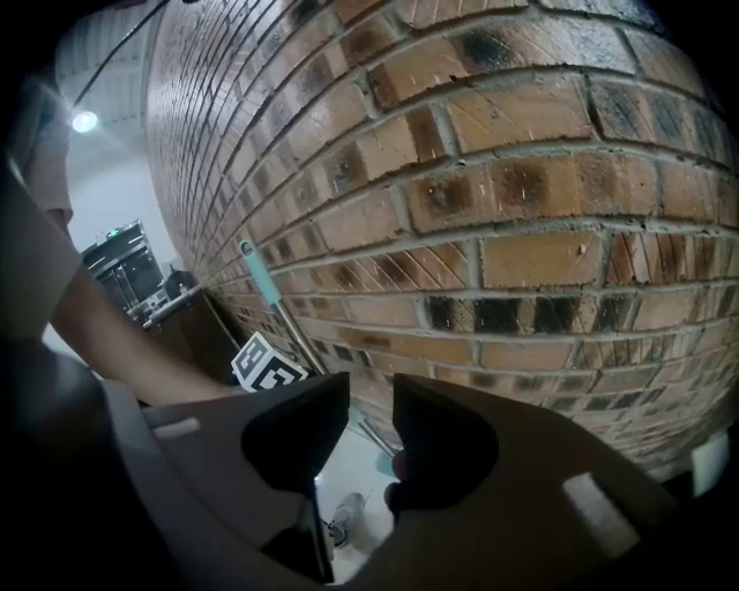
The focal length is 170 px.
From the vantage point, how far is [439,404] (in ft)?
0.205

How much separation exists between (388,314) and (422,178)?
0.556 feet

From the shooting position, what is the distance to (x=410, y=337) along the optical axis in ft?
0.790

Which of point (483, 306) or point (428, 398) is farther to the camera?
point (483, 306)

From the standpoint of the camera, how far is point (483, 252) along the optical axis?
0.453 ft

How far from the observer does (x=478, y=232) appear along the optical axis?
0.434 feet

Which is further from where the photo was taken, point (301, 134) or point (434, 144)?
point (301, 134)

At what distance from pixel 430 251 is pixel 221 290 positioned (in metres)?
1.138

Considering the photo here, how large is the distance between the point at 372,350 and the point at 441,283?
19.0 cm

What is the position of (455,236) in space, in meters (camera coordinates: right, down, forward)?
(0.077, -0.048, 0.144)

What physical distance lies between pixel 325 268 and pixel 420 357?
0.656ft

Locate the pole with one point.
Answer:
(277, 306)

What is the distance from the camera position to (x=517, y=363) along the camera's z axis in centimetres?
16.9

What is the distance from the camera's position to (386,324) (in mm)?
252

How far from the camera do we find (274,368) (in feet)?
0.644

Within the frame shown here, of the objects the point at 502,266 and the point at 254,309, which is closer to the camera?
the point at 502,266

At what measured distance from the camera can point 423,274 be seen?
181mm

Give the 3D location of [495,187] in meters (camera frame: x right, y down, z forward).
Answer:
(0.098, -0.079, 0.107)
